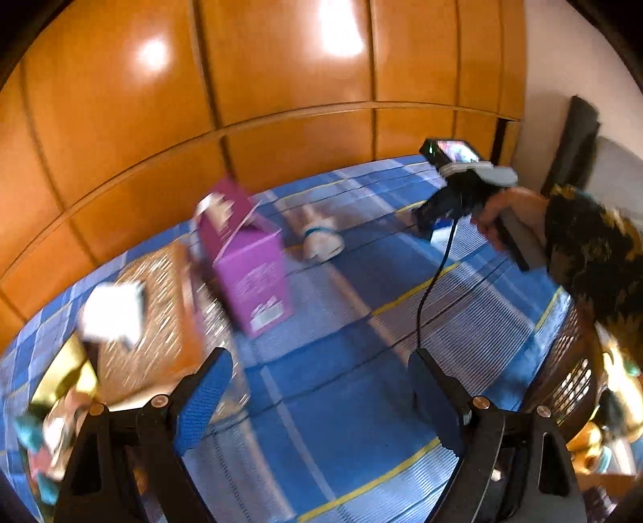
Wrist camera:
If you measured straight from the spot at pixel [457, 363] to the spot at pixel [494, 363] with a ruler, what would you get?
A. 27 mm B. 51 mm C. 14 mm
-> B
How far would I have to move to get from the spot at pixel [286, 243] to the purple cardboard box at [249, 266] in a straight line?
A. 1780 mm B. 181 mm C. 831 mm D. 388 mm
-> B
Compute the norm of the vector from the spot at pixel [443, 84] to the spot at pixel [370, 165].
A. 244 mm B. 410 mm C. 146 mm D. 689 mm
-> B
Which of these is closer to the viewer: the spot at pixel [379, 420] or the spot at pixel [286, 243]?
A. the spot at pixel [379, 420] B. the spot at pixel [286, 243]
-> A
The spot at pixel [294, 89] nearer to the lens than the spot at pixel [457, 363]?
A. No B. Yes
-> A
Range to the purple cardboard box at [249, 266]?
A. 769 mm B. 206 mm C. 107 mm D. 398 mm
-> B
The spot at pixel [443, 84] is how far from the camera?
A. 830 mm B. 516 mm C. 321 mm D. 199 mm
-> B
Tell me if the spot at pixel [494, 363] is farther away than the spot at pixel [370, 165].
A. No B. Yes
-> A
